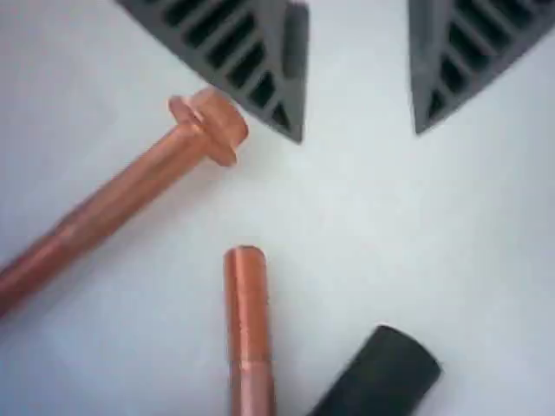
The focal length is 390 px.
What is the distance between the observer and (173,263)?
0.218 m

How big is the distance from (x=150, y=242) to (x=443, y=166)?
0.506 ft

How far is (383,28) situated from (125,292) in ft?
0.624

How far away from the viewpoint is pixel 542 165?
18.6cm

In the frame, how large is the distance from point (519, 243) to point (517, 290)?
0.029 meters

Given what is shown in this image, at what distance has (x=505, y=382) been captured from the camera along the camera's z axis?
236 mm

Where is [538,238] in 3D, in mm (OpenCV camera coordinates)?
(137, 18, 200)

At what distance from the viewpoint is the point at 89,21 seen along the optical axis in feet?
0.569

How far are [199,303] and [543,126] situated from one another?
195 mm

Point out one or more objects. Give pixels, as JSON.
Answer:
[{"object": "bolt", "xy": [114, 204]}]

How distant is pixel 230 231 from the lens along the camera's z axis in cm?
20.9

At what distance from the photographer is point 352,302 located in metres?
0.222

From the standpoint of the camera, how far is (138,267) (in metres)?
0.220

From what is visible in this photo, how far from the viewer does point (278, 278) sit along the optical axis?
21.8 cm

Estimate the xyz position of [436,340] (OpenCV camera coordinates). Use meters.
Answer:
(0.097, 0.079, 0.228)
